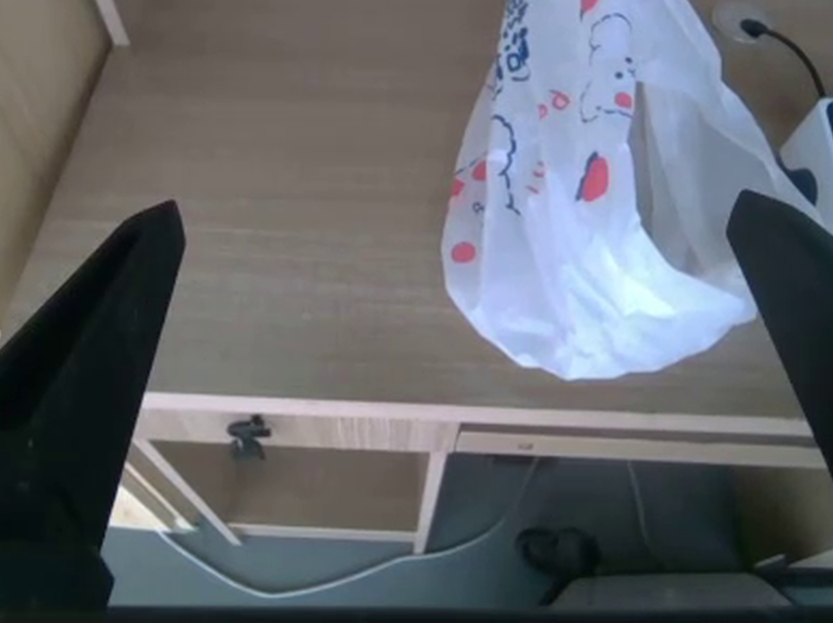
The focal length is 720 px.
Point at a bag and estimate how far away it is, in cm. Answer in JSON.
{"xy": [598, 298], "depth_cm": 41.4}
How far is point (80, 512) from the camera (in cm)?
9.0
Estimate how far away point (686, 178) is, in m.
0.543
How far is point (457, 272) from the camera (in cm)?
47.4
